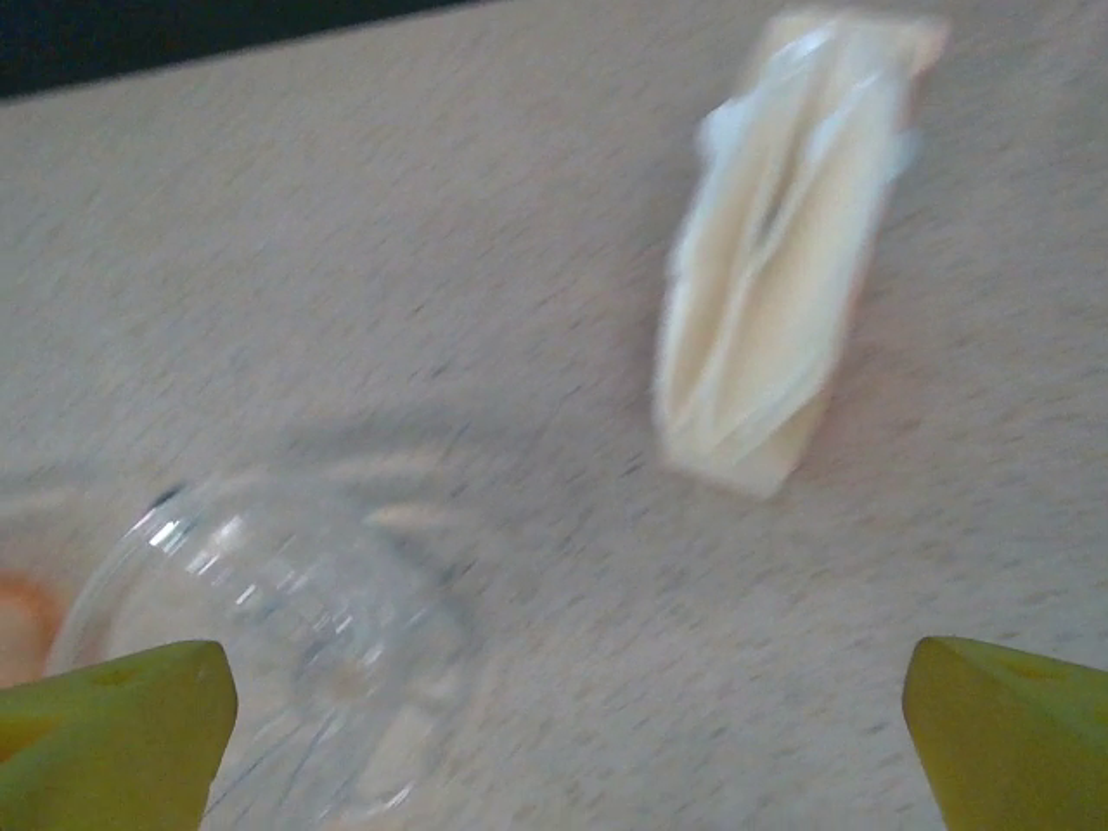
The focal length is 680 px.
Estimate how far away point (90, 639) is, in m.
0.281
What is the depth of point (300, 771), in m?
0.244
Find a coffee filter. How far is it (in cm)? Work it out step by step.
Location: (788, 260)
Endpoints: (690, 206), (867, 266)
Apparent span = sqrt((867 - 690)^2 + (266 - 206)^2) = 187 px
True span ≈ 5.9 cm
Distance from the camera = focal length * true span / apparent span = 680 * 5.9 / 187 = 21.5 cm
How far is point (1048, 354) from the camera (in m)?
0.276
